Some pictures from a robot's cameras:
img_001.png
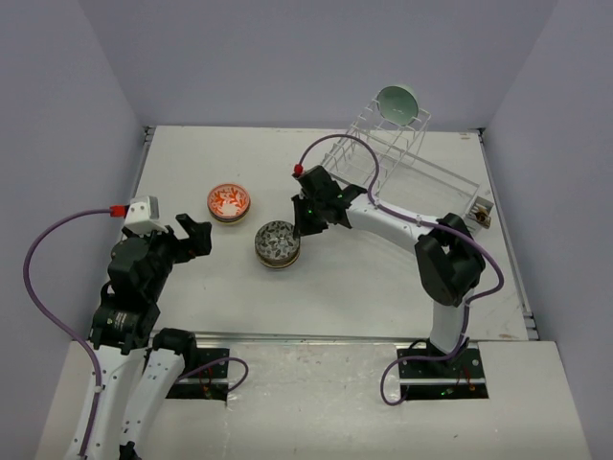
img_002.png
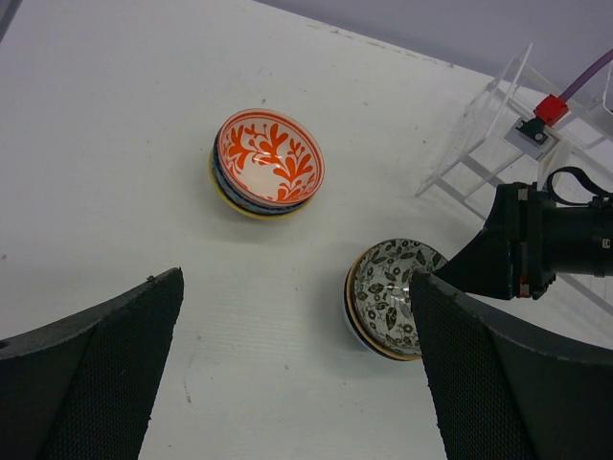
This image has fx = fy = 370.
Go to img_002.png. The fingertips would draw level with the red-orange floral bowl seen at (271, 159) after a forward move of 27.1cm.
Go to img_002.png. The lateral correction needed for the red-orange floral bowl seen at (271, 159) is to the left.
